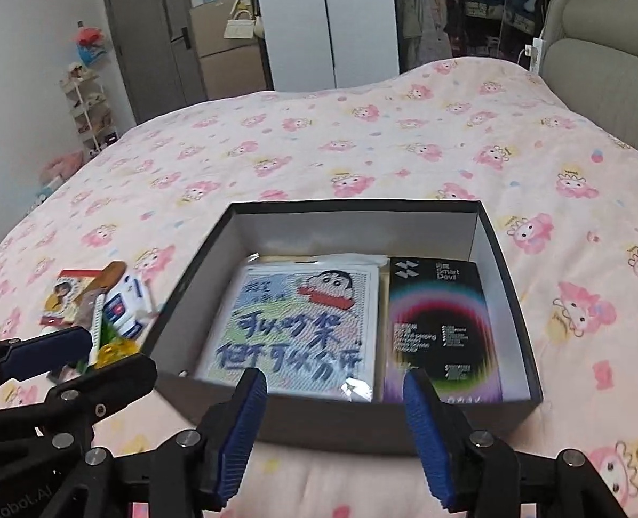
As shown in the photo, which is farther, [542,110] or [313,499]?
[542,110]

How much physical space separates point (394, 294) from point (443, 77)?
0.90 m

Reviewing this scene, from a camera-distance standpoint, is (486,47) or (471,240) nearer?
(471,240)

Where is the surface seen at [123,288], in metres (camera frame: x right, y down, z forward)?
(-0.290, 0.037, 0.424)

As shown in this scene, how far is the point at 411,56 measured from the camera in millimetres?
1633

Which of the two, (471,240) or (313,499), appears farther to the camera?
(471,240)

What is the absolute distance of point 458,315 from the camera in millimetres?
295

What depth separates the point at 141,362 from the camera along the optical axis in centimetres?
11.8

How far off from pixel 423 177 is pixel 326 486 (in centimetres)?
50.9

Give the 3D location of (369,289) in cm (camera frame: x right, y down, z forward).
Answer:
(5.2, 3.1, 33.7)

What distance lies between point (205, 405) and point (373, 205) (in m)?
0.26

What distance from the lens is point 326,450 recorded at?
0.25 meters

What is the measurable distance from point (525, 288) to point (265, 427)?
1.039 ft

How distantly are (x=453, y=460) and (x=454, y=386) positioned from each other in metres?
0.20

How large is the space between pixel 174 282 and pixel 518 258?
467 millimetres

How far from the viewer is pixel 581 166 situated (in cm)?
43.4

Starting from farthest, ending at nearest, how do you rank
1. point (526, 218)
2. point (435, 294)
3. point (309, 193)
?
point (309, 193)
point (526, 218)
point (435, 294)

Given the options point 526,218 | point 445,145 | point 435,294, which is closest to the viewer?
point 435,294

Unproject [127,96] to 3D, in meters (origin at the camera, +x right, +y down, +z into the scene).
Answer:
(-1.761, -1.530, 2.387)

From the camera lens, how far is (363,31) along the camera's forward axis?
1.55 m

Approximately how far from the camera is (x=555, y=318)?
0.28 m

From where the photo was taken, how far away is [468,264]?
0.35 m

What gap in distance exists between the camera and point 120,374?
0.11 m
